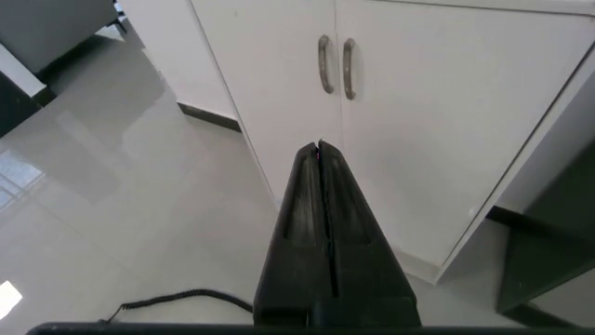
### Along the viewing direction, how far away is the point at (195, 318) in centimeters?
83.0 cm

